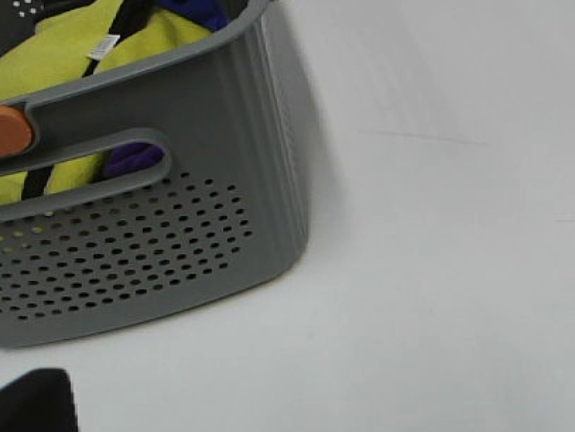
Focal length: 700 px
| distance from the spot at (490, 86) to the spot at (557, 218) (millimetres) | 142 |
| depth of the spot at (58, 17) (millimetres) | 543 |
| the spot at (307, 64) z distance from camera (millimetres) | 595 |
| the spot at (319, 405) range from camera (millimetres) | 385 |
